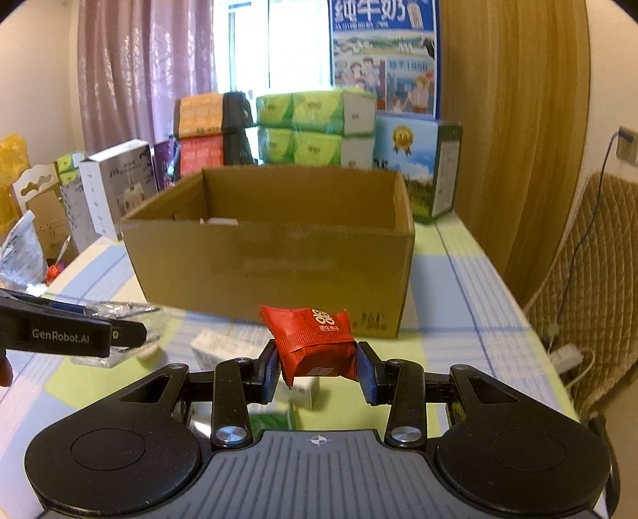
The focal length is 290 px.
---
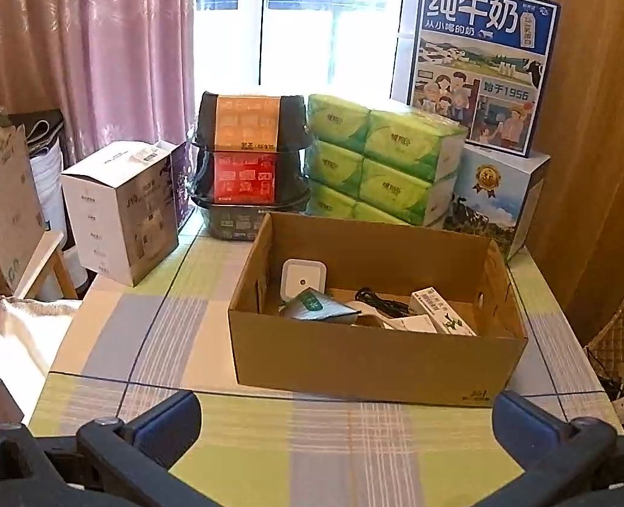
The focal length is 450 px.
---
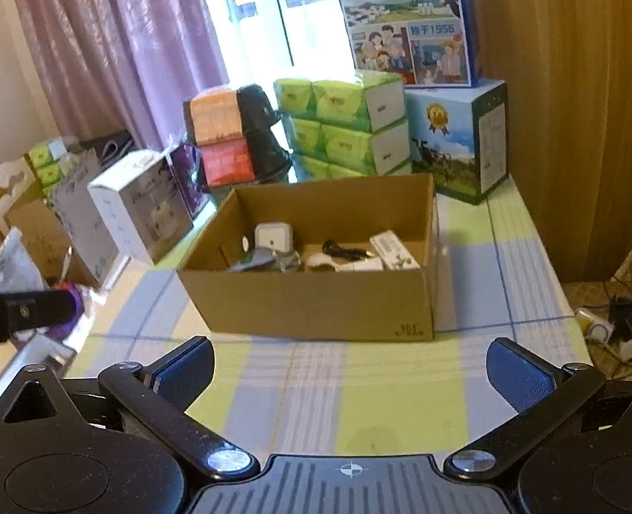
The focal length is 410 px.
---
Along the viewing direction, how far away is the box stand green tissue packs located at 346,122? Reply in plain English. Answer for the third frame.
Looking through the camera, the box stand green tissue packs located at 346,122 is about 0.673 metres away.
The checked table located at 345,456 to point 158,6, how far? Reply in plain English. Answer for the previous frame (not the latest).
Measured in 3D, the distance from the checked table located at 345,456 to point 158,6 is 1.571 metres.
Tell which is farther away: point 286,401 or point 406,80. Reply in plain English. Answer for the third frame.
Given point 286,401 and point 406,80, the farther one from the lens is point 406,80.
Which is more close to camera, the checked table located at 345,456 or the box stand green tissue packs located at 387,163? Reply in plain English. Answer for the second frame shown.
Comparing the checked table located at 345,456 and the box stand green tissue packs located at 387,163, the smaller distance from the camera belongs to the checked table.
